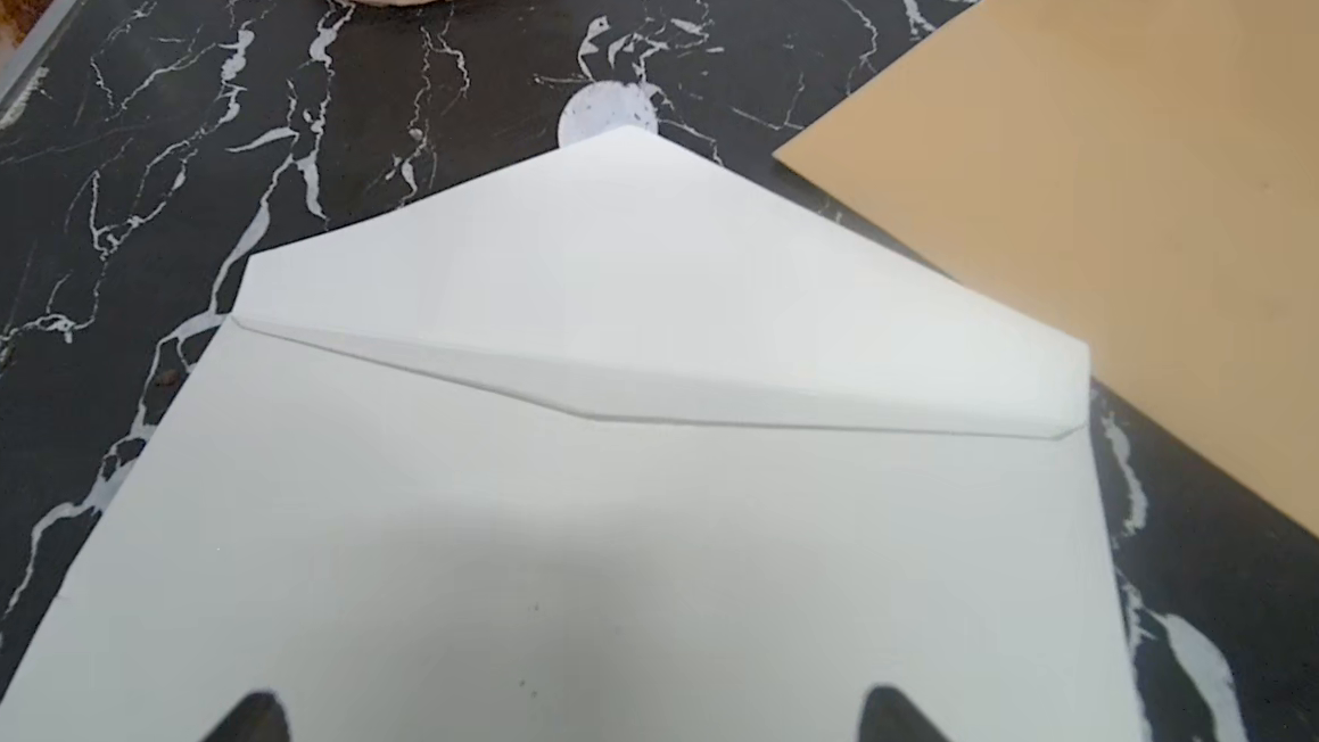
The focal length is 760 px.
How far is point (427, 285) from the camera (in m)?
0.20
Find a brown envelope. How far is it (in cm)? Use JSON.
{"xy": [1280, 200], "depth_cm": 20.3}
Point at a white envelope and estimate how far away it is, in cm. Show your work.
Position in the image: (573, 534)
Opposite edges: (172, 411), (1140, 699)
Apparent size = sqrt((1140 - 172)^2 + (699 - 411)^2) = 1010 px
Physical size: about 21.9 cm
Distance from the camera = focal length * physical size / apparent size = 760 * 21.9 / 1010 = 16.5 cm
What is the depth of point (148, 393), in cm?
20.1
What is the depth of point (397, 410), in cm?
19.0
